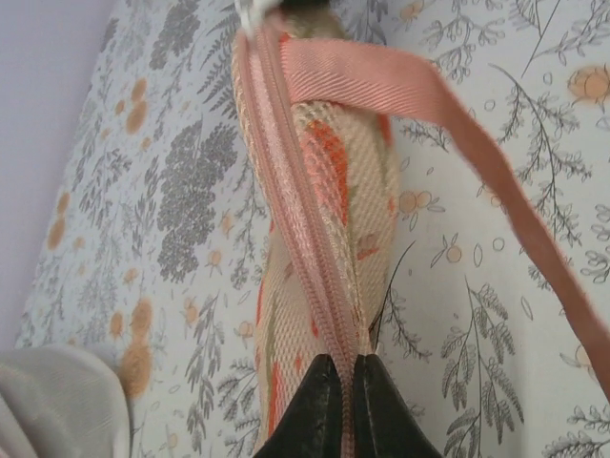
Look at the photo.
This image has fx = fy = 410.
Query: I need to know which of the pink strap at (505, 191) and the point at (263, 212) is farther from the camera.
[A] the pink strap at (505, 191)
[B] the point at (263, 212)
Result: B
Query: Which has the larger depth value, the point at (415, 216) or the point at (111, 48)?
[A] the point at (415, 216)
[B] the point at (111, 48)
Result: B
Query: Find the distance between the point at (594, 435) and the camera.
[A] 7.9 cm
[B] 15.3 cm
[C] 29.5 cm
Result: B
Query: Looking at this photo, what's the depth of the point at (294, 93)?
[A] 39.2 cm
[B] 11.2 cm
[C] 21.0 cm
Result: B
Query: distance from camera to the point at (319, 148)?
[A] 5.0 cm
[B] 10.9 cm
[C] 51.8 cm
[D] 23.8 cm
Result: B
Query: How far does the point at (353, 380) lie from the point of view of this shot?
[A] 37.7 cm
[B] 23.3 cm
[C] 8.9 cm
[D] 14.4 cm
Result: C
